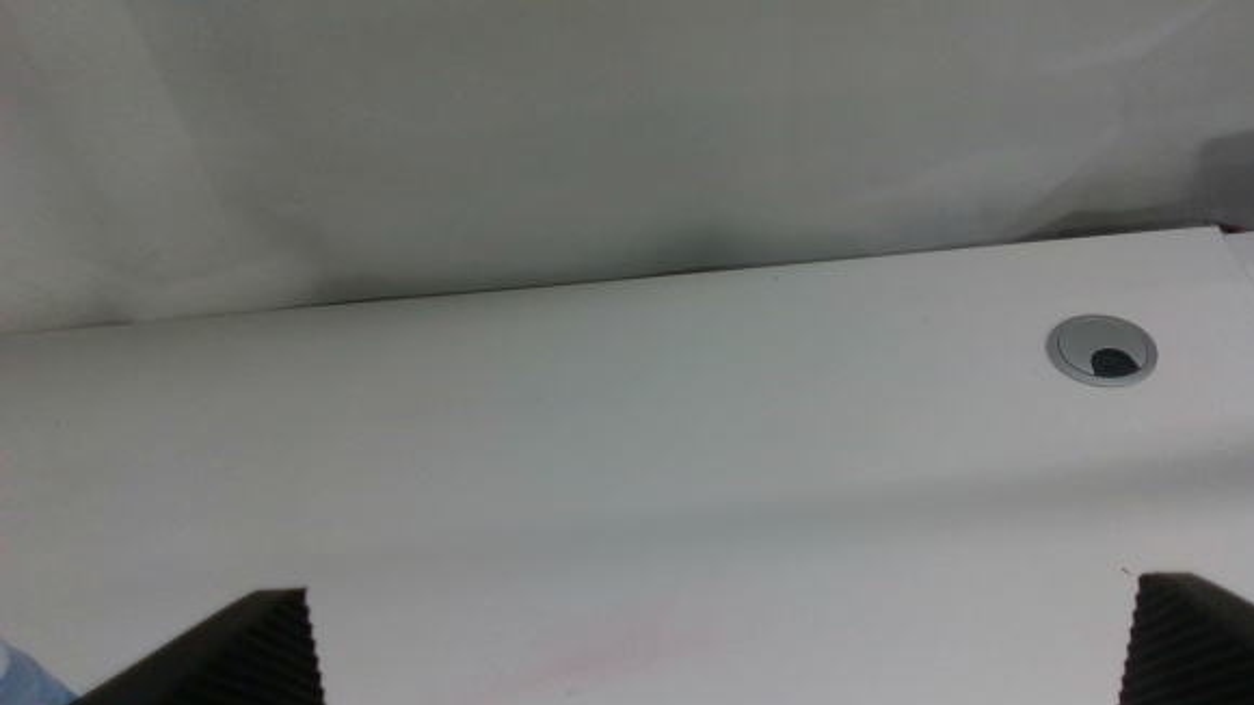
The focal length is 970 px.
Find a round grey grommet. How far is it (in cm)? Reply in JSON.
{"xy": [1103, 349], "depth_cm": 52.2}
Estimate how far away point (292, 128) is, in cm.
54.1
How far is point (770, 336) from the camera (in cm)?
56.0
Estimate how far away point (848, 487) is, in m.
0.47
